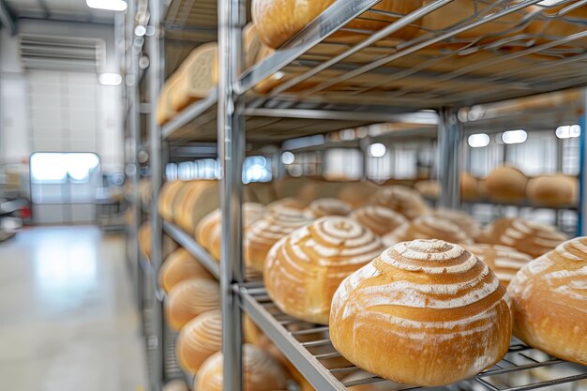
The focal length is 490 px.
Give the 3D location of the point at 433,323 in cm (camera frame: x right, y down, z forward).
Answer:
(15, 14, 53)

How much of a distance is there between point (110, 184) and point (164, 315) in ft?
30.1

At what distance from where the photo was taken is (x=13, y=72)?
33.9ft

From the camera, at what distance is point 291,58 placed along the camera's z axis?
736 millimetres

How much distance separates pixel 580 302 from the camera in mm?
557

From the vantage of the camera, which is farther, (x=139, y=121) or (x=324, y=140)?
(x=139, y=121)

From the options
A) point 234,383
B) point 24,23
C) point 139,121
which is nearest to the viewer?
point 234,383

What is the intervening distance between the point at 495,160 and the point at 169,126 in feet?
9.69

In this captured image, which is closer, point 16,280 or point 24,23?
point 16,280

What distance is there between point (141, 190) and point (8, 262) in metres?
3.87

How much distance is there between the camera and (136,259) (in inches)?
158

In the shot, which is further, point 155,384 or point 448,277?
point 155,384

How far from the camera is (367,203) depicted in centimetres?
160

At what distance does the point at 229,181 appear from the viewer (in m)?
1.13

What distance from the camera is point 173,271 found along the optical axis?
2113 millimetres

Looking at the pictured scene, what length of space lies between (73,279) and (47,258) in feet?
5.42

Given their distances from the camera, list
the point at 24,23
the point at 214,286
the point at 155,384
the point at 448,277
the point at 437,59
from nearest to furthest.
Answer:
the point at 448,277, the point at 437,59, the point at 214,286, the point at 155,384, the point at 24,23

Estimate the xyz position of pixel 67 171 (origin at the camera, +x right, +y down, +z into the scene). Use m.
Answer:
(-5.10, -0.55, 11.11)

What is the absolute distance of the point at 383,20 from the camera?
644mm

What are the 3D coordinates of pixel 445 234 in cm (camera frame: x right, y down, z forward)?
(31, 8, 101)

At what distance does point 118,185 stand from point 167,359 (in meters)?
8.78

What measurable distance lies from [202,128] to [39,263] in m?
5.06

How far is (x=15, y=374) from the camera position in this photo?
2883 millimetres
